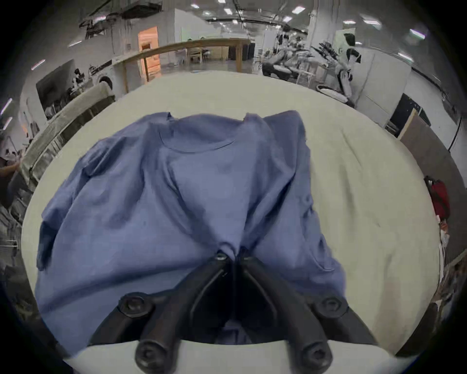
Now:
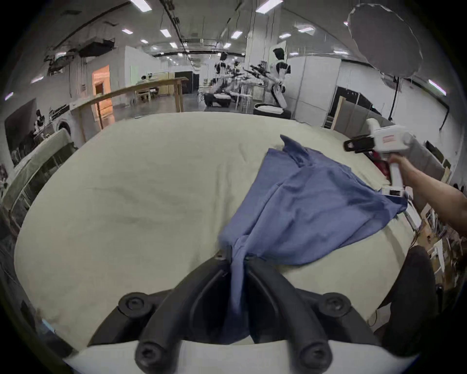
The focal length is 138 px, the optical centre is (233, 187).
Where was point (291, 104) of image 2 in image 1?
[354, 95]
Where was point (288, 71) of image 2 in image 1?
[358, 60]
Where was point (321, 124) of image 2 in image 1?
[381, 127]
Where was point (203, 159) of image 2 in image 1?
[317, 143]
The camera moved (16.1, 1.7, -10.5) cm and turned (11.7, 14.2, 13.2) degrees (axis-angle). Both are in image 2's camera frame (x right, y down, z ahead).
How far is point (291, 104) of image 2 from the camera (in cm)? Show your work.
Same point in image 1: (354, 95)
Lens distortion: too large to triangulate
Estimated depth ≈ 298.0 cm
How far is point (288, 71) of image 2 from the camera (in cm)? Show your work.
Same point in image 1: (358, 60)
Lens distortion: too large to triangulate
Estimated depth ≈ 174.6 cm
